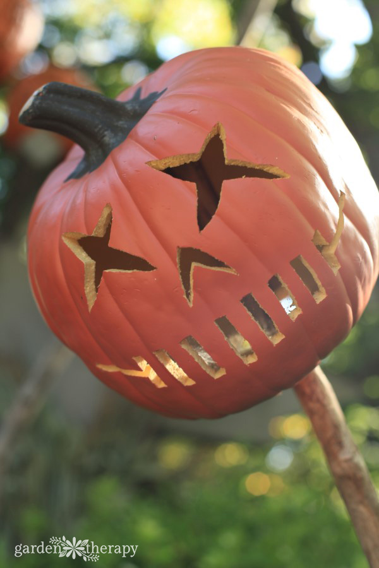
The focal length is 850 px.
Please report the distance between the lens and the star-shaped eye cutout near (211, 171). ~56.4 cm
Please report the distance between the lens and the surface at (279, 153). ~54.5 cm
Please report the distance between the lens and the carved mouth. ~55.3 cm
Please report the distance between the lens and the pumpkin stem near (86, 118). ~60.4 cm
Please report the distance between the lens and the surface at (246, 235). ~53.9 cm
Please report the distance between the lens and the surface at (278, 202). ~53.9 cm
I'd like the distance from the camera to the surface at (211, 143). ~55.7 cm
